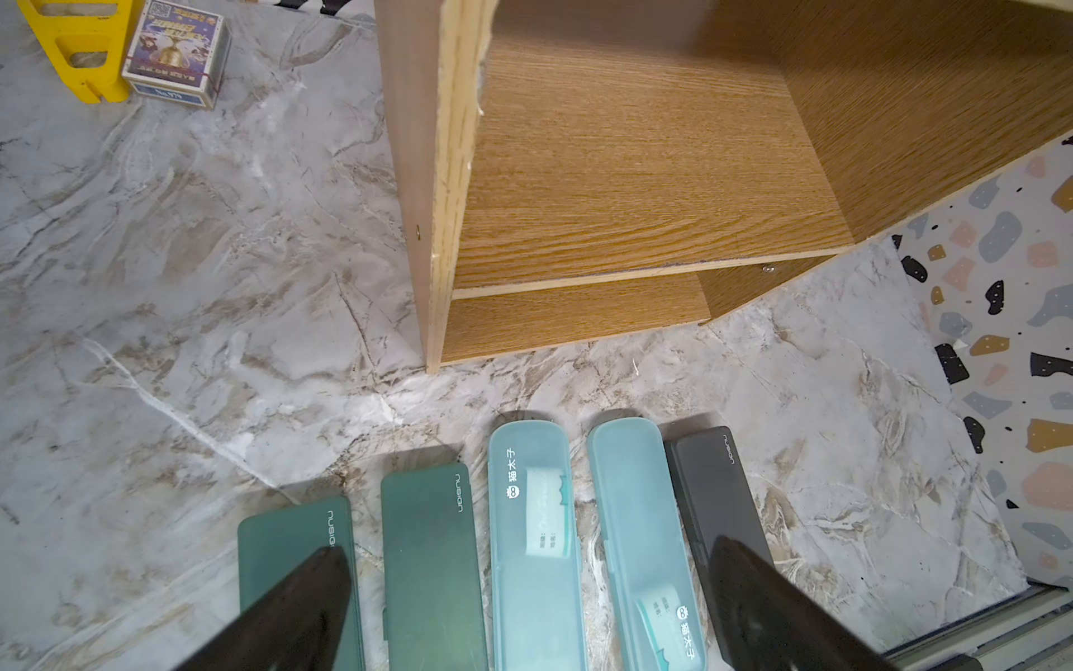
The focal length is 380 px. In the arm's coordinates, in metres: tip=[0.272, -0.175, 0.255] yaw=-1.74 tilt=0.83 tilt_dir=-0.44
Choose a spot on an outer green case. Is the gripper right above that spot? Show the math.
Outer green case: pixel (433, 613)
Where the gripper would land: (452, 507)
Error right in the image ≈ -0.009 m
Error up in the image ≈ -0.067 m
Image right, in the arm's axes = (cos(yaw), sin(yaw)) = (cos(-1.74), sin(-1.74)) = (-0.168, -0.986)
Image up, in the arm's axes = (-sin(yaw), cos(yaw)) = (0.986, -0.168)
Move = error right · image right + error up · image up = -0.009 · (-0.168, -0.986) + (-0.067) · (0.986, -0.168) = (-0.065, 0.020) m
New position = tip + move = (0.272, -0.175) + (-0.065, 0.020) = (0.207, -0.155) m
Length of the move = √((-0.065)² + 0.020²) = 0.068 m
Lined up (within 0.02 m)? 0.068 ≥ 0.02, so no
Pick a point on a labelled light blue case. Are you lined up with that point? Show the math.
Labelled light blue case: pixel (538, 620)
Where the gripper would land: (452, 507)
Error right in the image ≈ 0.072 m
Error up in the image ≈ -0.080 m
Image right, in the arm's axes = (cos(yaw), sin(yaw)) = (cos(-1.74), sin(-1.74)) = (-0.168, -0.986)
Image up, in the arm's axes = (-sin(yaw), cos(yaw)) = (0.986, -0.168)
Move = error right · image right + error up · image up = 0.072 · (-0.168, -0.986) + (-0.080) · (0.986, -0.168) = (-0.091, -0.058) m
New position = tip + move = (0.272, -0.175) + (-0.091, -0.058) = (0.181, -0.233) m
Length of the move = √((-0.091)² + (-0.058)²) = 0.108 m
Lined up (within 0.02 m)? 0.108 ≥ 0.02, so no
